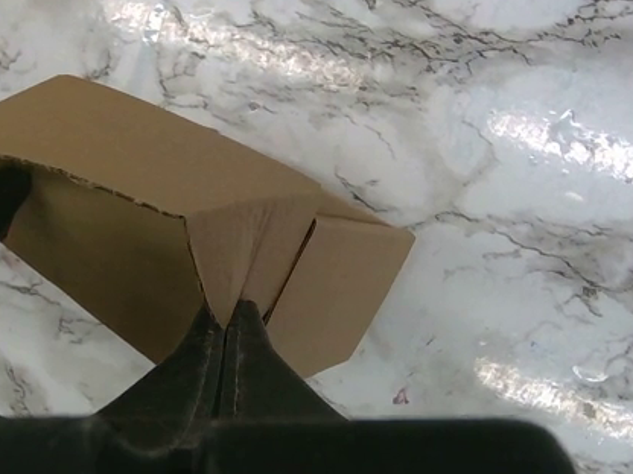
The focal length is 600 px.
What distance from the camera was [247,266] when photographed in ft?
0.510

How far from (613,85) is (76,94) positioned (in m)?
0.214

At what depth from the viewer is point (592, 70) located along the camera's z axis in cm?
26.0

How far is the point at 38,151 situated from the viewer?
146 millimetres

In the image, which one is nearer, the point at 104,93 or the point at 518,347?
the point at 104,93

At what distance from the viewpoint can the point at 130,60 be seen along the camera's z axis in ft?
0.947

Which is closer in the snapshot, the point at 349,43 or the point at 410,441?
the point at 410,441

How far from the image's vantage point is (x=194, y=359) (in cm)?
10.3

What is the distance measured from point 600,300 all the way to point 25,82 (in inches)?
11.70

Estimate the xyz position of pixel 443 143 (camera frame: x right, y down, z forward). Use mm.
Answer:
(56, -42, 272)

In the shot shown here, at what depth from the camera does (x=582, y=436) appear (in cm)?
27.9

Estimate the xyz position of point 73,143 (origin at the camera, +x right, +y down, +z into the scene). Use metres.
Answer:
(-0.063, -0.024, 0.150)

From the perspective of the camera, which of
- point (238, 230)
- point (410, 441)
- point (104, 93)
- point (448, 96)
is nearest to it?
point (410, 441)

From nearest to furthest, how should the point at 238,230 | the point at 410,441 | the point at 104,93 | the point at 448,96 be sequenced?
1. the point at 410,441
2. the point at 238,230
3. the point at 104,93
4. the point at 448,96

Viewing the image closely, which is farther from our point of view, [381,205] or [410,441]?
[381,205]

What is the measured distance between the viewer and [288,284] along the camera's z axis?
0.600 feet

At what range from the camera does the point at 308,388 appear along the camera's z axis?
9.1 centimetres

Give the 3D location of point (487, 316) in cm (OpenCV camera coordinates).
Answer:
(7.7, 3.6, 27.9)

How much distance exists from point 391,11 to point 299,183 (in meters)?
0.133

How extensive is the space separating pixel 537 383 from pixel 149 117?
210mm

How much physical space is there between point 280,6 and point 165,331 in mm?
167

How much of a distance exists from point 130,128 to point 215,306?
0.202ft

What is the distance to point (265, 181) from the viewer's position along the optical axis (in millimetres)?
160
